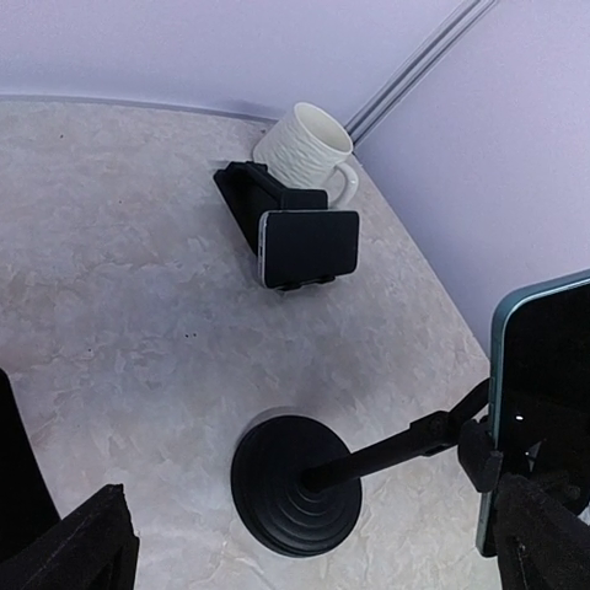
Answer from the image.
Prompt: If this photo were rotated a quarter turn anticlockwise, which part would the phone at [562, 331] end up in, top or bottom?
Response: top

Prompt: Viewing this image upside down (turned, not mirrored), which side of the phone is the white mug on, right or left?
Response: right

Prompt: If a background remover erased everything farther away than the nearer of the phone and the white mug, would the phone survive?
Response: yes

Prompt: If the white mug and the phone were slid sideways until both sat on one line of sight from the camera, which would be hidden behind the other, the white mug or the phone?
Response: the white mug

